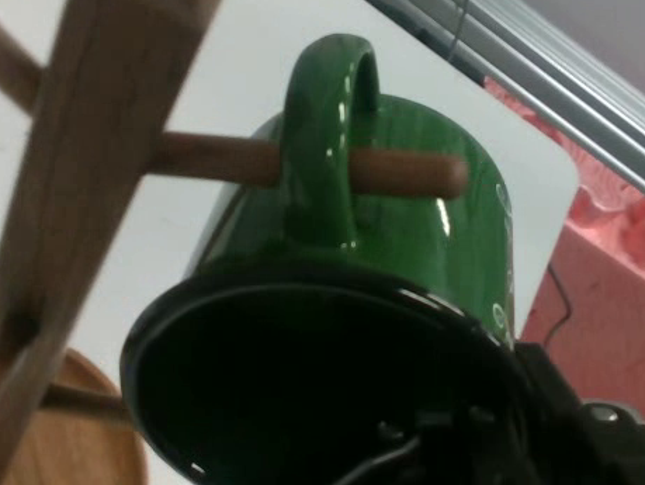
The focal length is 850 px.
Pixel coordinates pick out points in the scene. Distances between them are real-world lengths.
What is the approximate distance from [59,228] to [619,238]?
0.977 metres

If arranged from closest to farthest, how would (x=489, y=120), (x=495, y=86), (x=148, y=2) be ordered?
(x=148, y=2) < (x=489, y=120) < (x=495, y=86)

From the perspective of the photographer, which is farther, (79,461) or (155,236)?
(155,236)

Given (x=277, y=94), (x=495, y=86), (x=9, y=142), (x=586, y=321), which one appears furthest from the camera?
(x=586, y=321)

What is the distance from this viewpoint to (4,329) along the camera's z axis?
0.225 metres

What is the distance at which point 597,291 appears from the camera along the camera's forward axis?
1126 mm

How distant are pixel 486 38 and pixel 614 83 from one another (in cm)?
14.5

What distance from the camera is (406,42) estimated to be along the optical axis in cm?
67.8

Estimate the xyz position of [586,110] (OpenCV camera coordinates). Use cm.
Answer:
(27.2, -13.6, 86.2)

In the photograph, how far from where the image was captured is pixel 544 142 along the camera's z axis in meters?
0.682

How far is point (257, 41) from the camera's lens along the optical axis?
2.010 feet

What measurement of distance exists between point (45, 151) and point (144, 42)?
40mm

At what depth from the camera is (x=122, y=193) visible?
0.603ft

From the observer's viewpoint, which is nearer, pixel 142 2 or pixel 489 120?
pixel 142 2

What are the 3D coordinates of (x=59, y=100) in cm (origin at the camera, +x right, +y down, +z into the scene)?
(-4.9, -2.6, 16.1)

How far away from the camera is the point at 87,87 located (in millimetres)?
157

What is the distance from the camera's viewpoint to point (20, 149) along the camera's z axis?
0.488 metres

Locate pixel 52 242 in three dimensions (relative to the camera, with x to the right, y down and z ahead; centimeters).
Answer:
(-6.1, 0.0, 19.8)

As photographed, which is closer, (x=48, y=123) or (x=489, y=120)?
(x=48, y=123)

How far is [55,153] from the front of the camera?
0.173 meters

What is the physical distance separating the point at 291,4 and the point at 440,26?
0.264 metres

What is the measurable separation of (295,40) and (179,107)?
0.123 meters

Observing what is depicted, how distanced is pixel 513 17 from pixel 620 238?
1.178 ft
